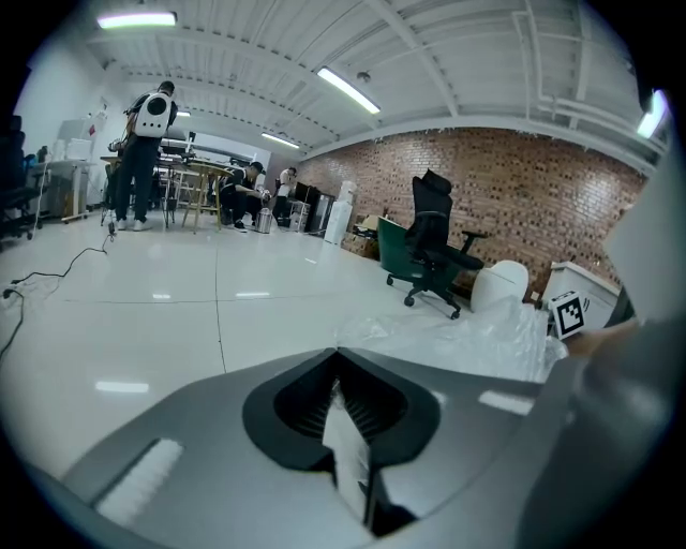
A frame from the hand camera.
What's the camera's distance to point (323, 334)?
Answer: Approximately 0.56m
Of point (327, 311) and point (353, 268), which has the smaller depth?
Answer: Point (327, 311)
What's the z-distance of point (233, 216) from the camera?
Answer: Approximately 2.00m
